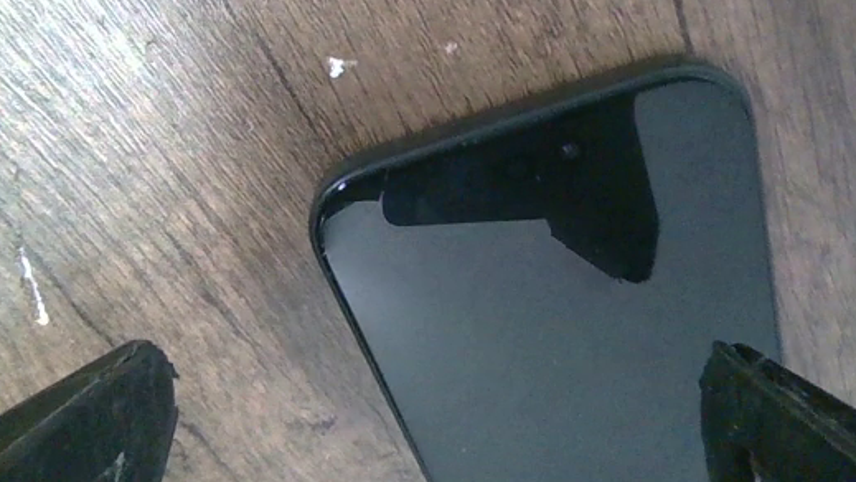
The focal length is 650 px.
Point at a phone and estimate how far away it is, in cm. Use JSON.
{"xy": [541, 263], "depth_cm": 10.7}
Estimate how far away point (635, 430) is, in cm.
12.2
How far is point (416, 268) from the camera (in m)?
0.105
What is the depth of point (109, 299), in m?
0.115
